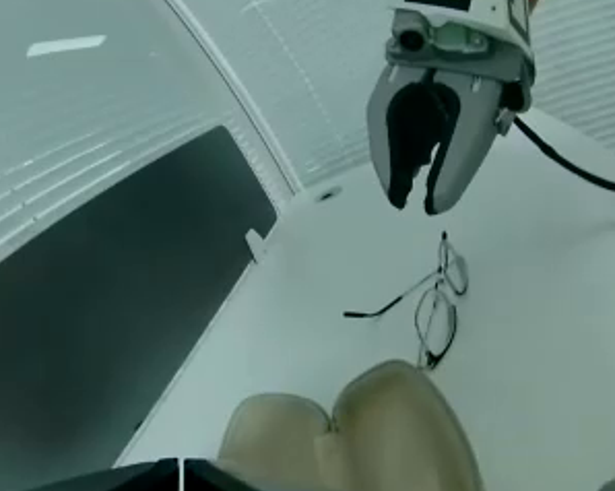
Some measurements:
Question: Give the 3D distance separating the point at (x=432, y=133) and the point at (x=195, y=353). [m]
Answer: 0.359 metres

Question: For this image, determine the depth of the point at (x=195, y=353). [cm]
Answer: 37.9 centimetres

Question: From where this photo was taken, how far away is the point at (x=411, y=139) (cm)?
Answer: 26.3 centimetres

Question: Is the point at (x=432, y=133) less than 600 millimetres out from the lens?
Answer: yep

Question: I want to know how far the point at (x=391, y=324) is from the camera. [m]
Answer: 0.326 metres

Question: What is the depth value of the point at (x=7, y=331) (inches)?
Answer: 6.9 inches

